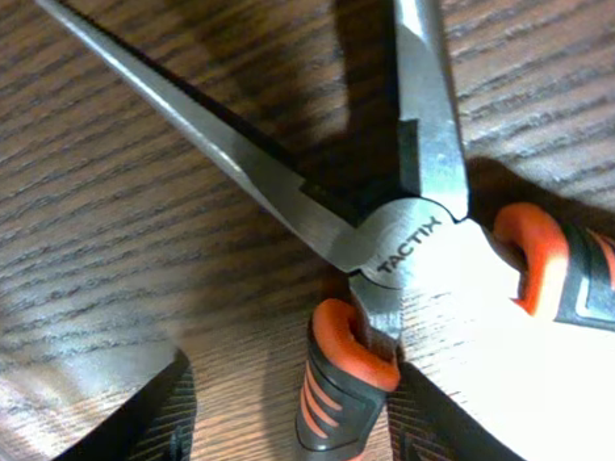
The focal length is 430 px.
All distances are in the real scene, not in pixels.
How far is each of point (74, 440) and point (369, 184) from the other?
0.319 ft

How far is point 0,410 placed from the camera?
0.098 m

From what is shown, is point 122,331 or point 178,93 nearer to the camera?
point 178,93

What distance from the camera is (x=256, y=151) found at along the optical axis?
6.0cm

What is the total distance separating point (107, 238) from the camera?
0.078 meters

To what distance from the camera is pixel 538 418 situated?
10.8cm

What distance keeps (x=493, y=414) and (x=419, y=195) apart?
0.240 feet

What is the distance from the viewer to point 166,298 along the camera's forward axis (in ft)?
0.281

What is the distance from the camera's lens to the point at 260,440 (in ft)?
0.353

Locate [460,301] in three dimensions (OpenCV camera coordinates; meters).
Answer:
(0.032, 0.015, 0.090)

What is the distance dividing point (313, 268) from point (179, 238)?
2.6 centimetres

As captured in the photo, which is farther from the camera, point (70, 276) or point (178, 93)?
point (70, 276)

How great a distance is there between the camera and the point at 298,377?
3.84 inches

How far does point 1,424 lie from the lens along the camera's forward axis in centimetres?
10.1

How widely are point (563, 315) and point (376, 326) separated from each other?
0.030 metres

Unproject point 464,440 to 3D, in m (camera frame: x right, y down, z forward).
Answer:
(0.022, 0.030, 0.062)

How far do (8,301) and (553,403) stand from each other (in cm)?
12.6

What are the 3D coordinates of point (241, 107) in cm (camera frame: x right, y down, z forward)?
(-1.1, -2.0, 6.8)

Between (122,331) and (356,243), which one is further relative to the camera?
(122,331)

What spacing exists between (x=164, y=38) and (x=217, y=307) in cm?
5.1

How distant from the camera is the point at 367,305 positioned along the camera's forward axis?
0.072 m
